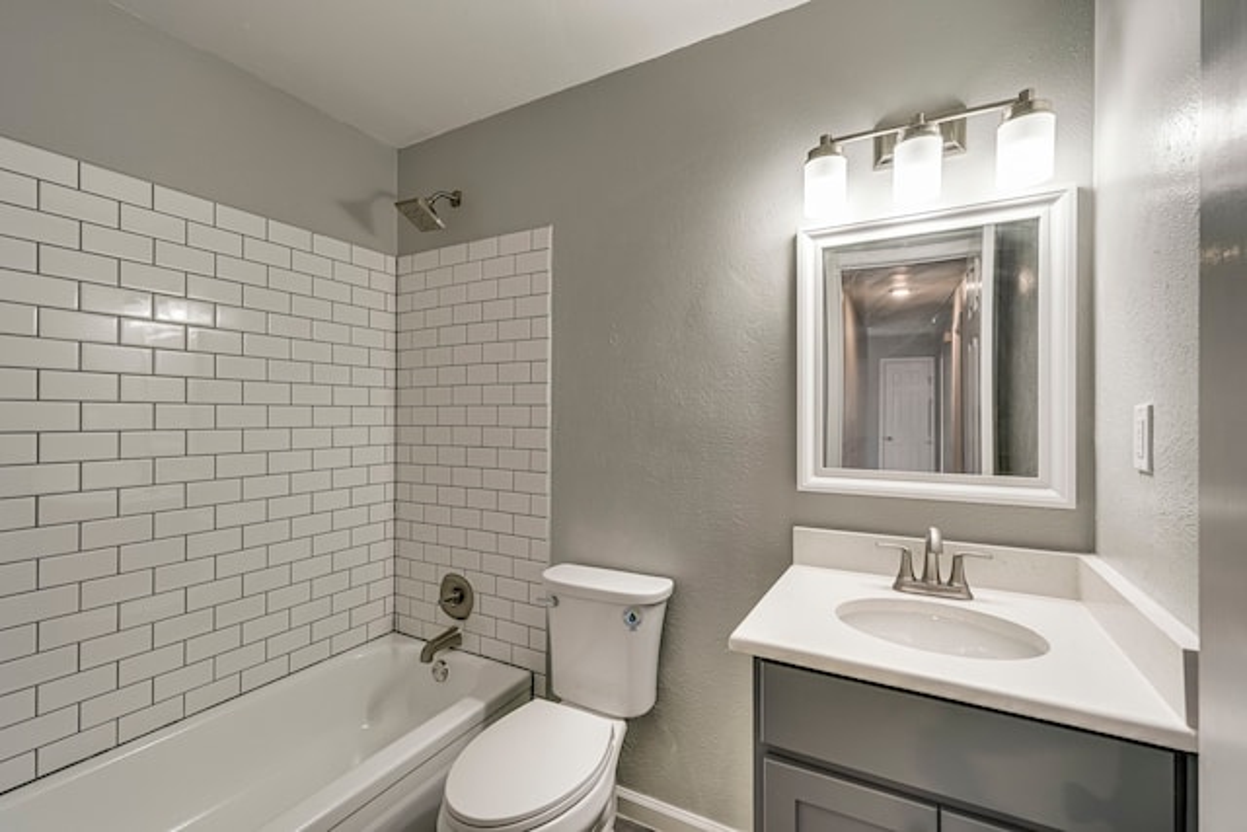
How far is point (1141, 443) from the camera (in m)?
0.935
